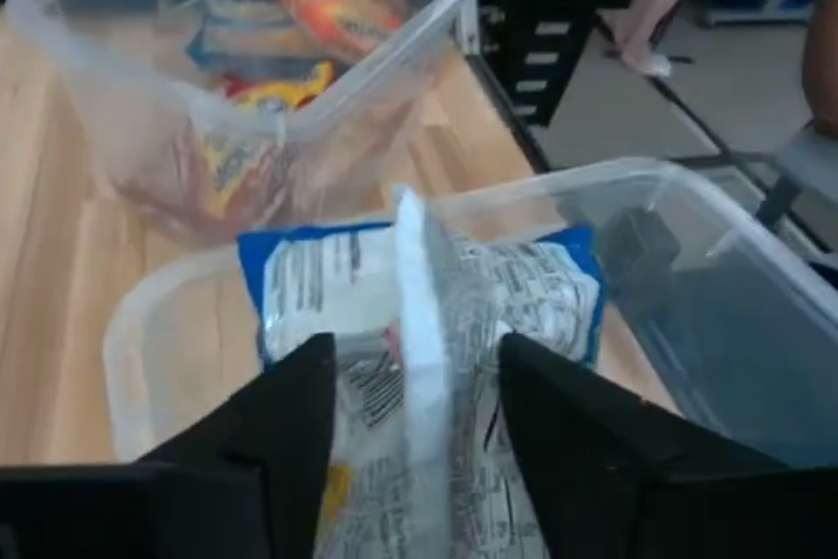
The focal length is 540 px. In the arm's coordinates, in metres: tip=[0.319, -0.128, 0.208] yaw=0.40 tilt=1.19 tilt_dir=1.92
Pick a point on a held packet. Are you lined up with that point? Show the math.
Held packet: at (332, 296)
Where the gripper would land if it went straight down: (418, 358)
Offset right in the image ~ -0.019 m
Offset up in the image ~ 0.012 m
Image right, in the arm's axes = (cos(yaw), sin(yaw)) = (cos(0.40), sin(0.40)) = (0.921, 0.389)
Image up, in the arm's axes = (-sin(yaw), cos(yaw)) = (-0.389, 0.921)
Move = offset right * image right + offset up * image up = -0.019 * (0.921, 0.389) + 0.012 * (-0.389, 0.921) = (-0.022, 0.004) m
Goal = tip + move = (0.319, -0.128) + (-0.022, 0.004) = (0.297, -0.124) m
Distance to move = sqrt((-0.022)**2 + 0.004**2) = 0.022 m
Lined up (within 0.02 m)? 0.022 >= 0.02, so no
